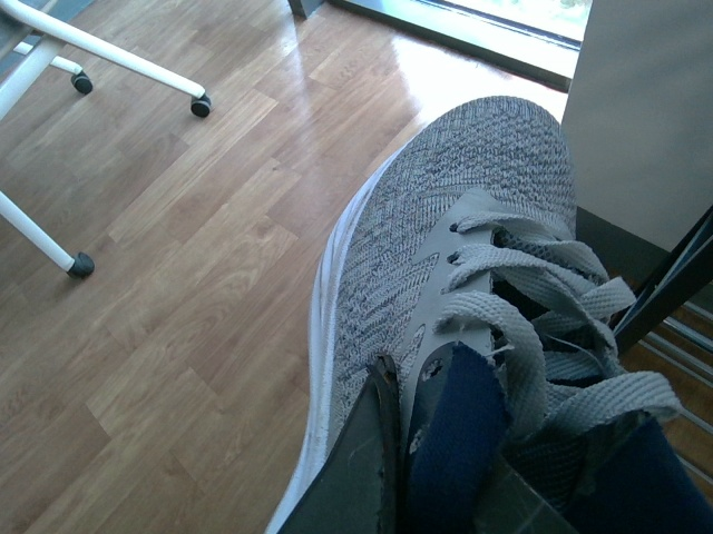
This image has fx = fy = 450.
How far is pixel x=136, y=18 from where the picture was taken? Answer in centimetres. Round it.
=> roughly 142 cm
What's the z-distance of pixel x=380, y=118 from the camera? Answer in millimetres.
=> roughly 1011 mm
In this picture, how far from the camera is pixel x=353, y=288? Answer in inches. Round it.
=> roughly 5 in
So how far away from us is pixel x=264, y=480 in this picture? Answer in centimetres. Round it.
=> roughly 70 cm
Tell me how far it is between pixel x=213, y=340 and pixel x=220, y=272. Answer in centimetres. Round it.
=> roughly 15 cm
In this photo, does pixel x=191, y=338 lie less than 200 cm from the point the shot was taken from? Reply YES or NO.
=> YES
